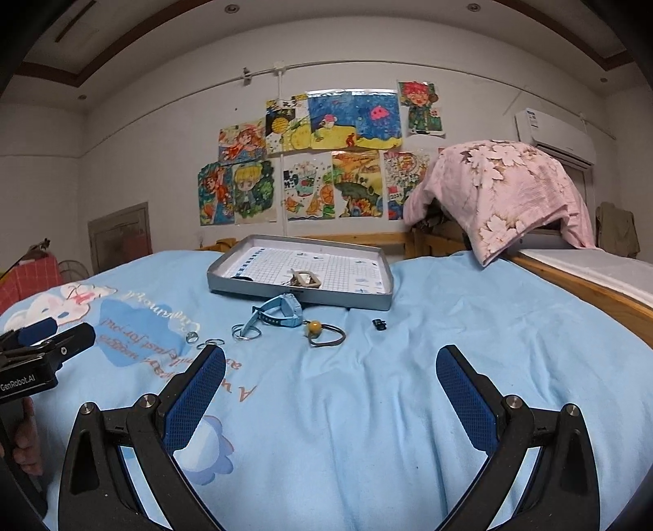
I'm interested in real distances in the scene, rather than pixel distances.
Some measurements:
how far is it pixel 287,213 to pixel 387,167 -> 0.6 meters.
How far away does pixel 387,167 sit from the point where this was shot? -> 1.2 meters.
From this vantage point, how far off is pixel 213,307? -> 0.4 meters.
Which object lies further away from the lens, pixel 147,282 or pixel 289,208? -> Pixel 289,208.
